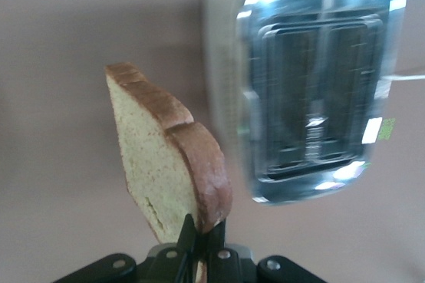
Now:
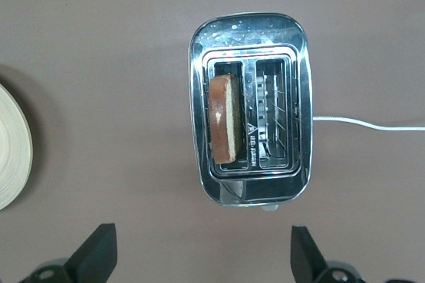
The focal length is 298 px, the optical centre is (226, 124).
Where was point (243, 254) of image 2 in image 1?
[246, 214]
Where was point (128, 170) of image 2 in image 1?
[110, 151]
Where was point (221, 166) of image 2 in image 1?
[272, 163]
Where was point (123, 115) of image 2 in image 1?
[94, 83]
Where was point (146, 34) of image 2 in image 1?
out of view
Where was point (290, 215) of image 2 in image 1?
hidden
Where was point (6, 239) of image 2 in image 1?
out of view
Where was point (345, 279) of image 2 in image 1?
on the gripper
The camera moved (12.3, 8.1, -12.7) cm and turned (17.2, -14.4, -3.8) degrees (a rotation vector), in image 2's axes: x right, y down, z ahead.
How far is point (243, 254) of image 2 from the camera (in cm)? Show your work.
Match in image 1: (246, 214)
Lens distortion: small
Corrected for the turn = (246, 214) rotated by (-17.2, 14.4, 3.8) degrees = (324, 338)
Disparity in y = 338 - 254 = 84 px
Pixels from centre = 338 - 124 = 214 px
Depth = (focal length * move down - pixels from centre * move ahead) / disparity = (298 * 8.1 - 214 * (-12.7)) / 84 = (2413.8 - (-2717.8)) / 84 = 5131.6 / 84 = 61.1 cm
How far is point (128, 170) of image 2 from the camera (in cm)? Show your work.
Match in image 1: (110, 151)
Lens distortion: small
Corrected for the turn = (110, 151) rotated by (-17.2, 14.4, 3.8) degrees = (181, 236)
Disparity in y = 236 - 170 = 66 px
Pixels from centre = 236 - 124 = 112 px
Depth = (focal length * move down - pixels from centre * move ahead) / disparity = (298 * 8.1 - 112 * (-12.7)) / 66 = (2413.8 - (-1422.4)) / 66 = 3836.2 / 66 = 58.1 cm
